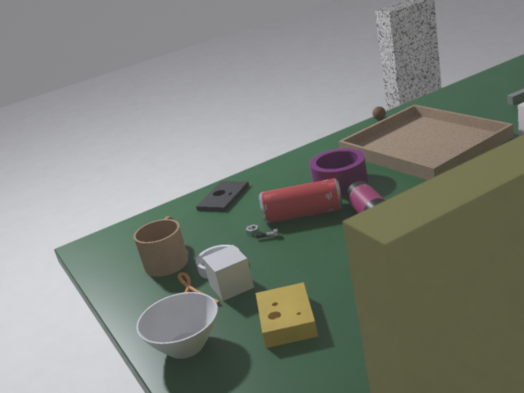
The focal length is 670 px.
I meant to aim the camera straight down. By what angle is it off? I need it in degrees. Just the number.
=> 64
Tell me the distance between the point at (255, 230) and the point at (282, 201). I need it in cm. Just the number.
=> 6.6
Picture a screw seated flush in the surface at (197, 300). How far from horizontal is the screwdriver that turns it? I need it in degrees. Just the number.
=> 23
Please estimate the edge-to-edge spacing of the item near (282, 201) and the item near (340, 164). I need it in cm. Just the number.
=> 1.7
